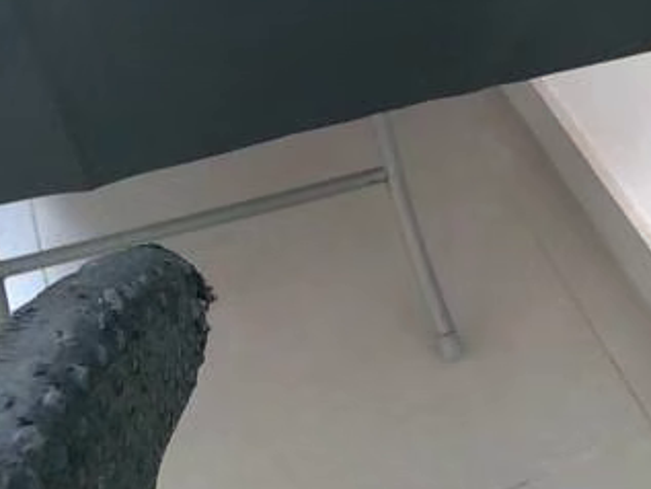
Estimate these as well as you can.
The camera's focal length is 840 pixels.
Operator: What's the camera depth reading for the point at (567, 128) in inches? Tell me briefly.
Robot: The camera is 39.9 inches from the point at (567, 128).
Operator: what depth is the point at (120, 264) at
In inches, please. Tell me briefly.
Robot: About 3.5 inches.
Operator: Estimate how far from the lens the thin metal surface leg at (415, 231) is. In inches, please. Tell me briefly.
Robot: The thin metal surface leg at (415, 231) sits about 37.4 inches away.
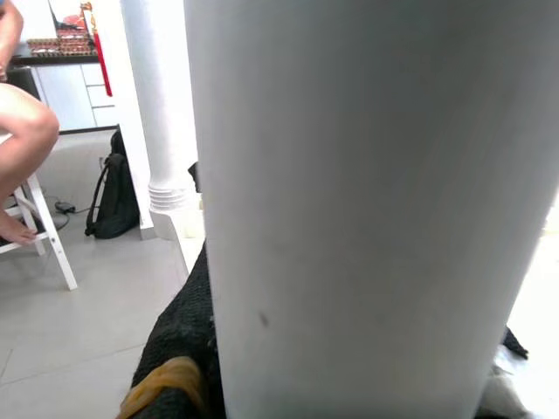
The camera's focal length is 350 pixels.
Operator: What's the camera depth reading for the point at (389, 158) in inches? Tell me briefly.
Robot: The camera is 1.6 inches from the point at (389, 158).
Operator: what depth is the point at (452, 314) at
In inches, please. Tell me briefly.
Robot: About 2.0 inches.
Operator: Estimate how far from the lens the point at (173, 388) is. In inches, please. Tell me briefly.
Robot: The point at (173, 388) sits about 2.4 inches away.
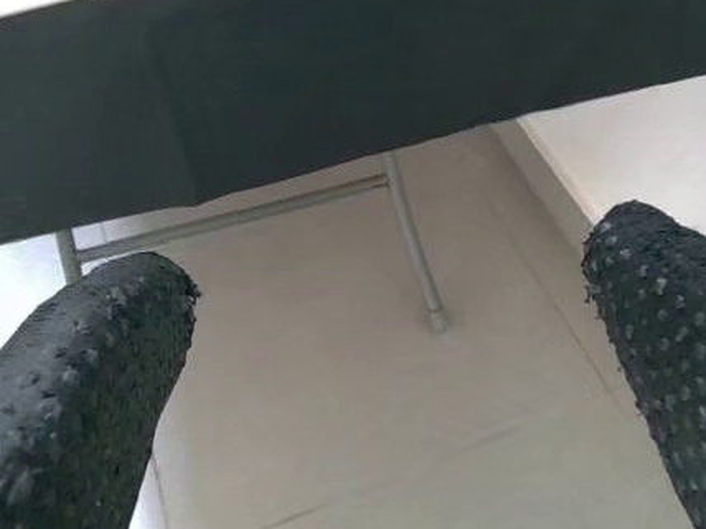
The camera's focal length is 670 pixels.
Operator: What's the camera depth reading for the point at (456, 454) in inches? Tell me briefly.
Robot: The camera is 34.7 inches from the point at (456, 454).
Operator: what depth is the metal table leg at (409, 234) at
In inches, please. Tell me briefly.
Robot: About 37.7 inches.
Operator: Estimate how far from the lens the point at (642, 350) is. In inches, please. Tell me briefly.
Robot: The point at (642, 350) sits about 3.3 inches away.
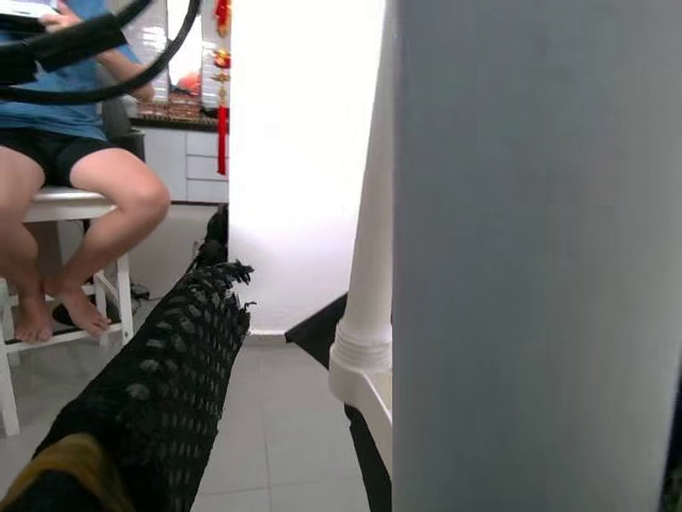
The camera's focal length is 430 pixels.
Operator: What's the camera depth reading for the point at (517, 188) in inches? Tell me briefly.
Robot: The camera is 1.7 inches from the point at (517, 188).
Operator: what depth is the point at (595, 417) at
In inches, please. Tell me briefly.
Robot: About 1.9 inches.
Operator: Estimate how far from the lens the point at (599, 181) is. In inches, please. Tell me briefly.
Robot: The point at (599, 181) sits about 1.6 inches away.
